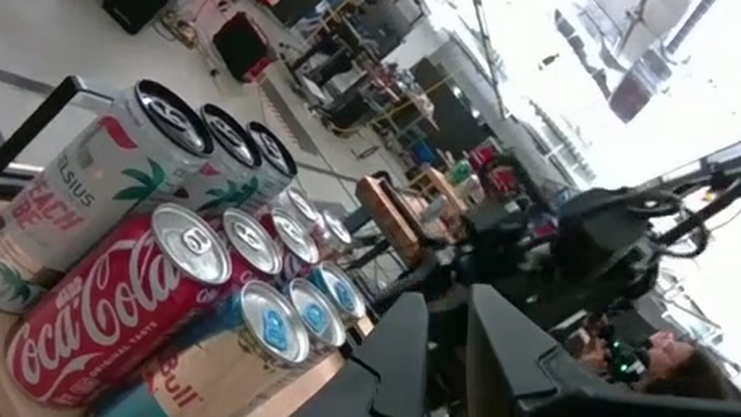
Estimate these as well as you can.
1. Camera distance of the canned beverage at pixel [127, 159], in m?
0.272 metres
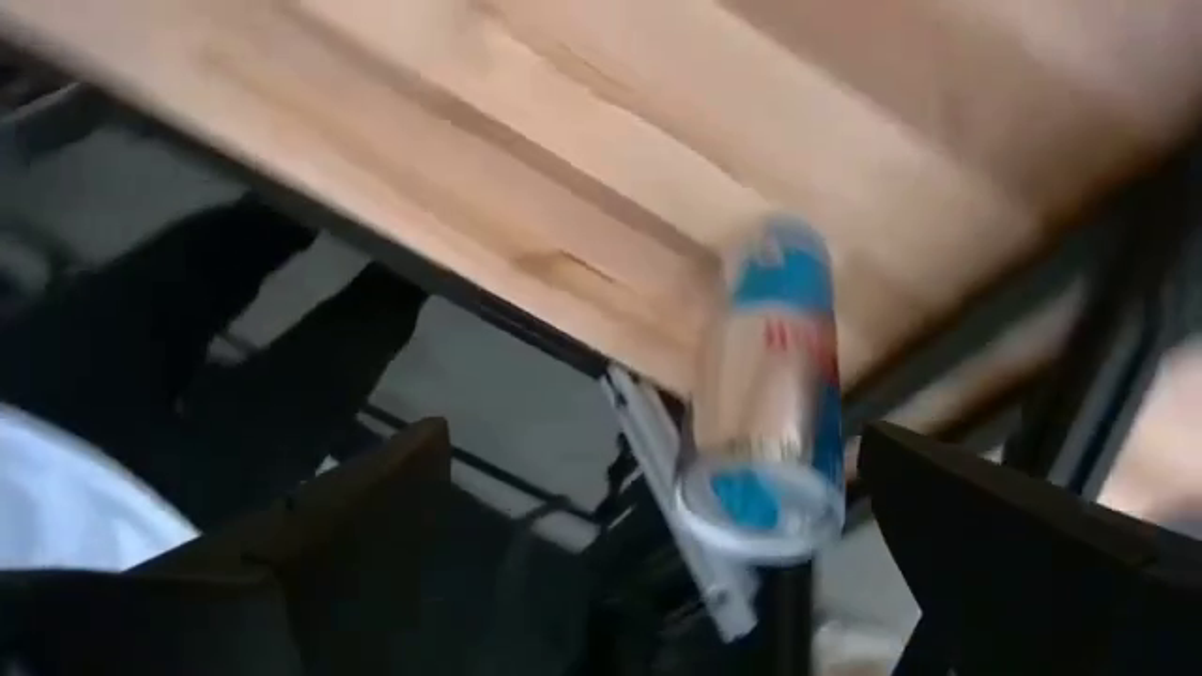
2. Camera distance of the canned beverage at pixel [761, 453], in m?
0.182 metres
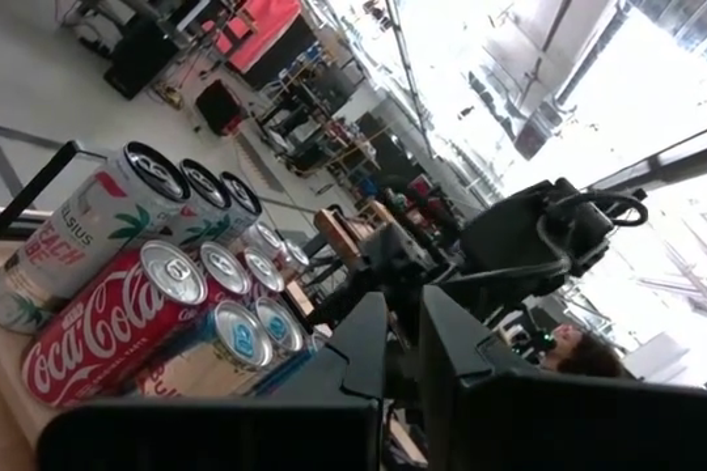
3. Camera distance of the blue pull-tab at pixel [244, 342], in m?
0.281 metres
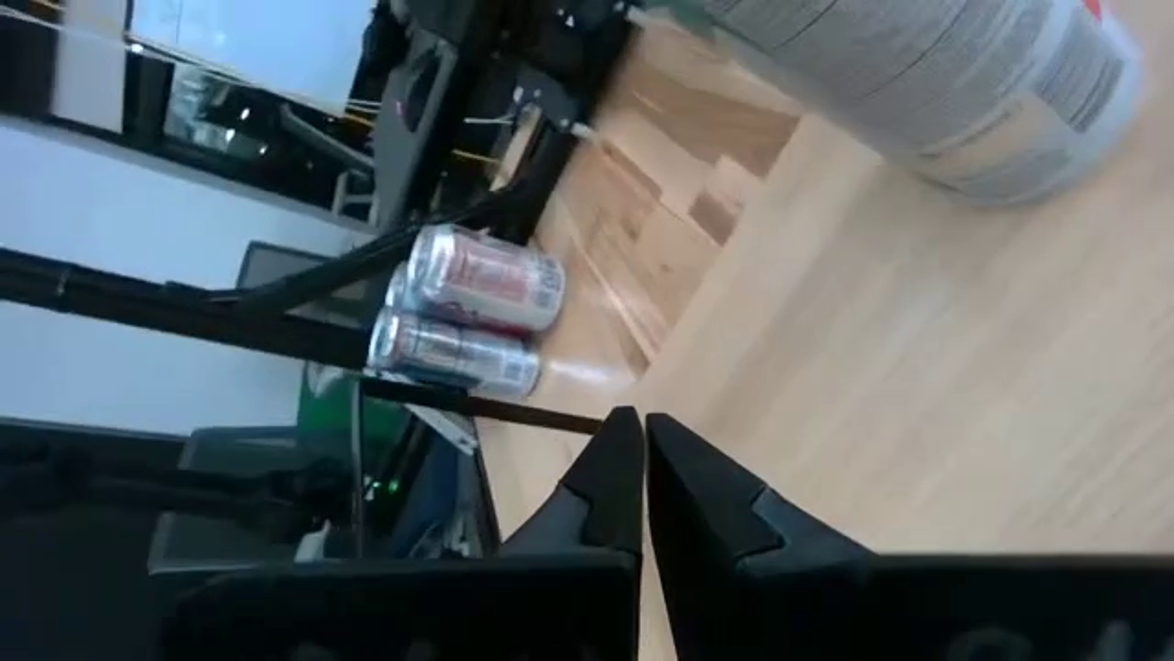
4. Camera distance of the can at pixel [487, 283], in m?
0.471 metres
